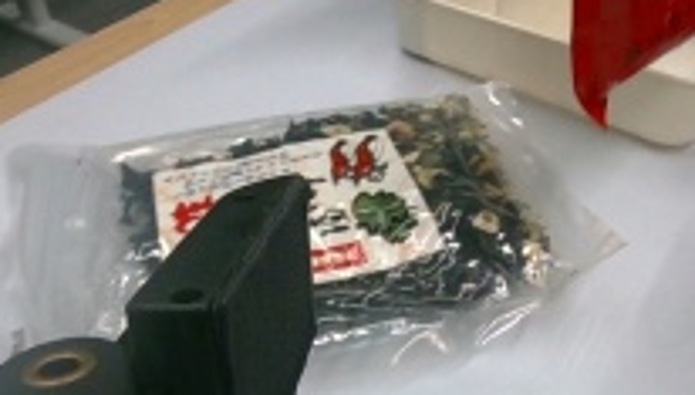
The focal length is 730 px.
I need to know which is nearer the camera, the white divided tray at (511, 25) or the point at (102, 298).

The point at (102, 298)

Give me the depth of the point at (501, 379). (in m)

0.301 m

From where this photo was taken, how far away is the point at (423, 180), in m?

0.361 m

